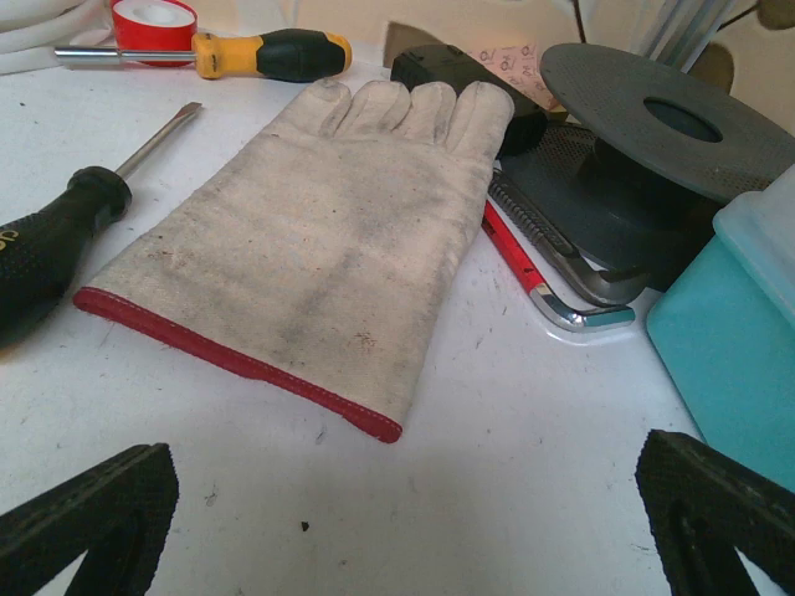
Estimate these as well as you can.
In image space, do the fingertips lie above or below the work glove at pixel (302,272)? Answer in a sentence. The fingertips appear below the work glove at pixel (302,272) in the photo.
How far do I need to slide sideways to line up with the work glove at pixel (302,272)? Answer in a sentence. To be in line with the work glove at pixel (302,272), the fingertips should slide 0.042 meters left.
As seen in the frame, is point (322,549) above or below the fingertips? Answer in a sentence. In the frame, point (322,549) is below the fingertips.
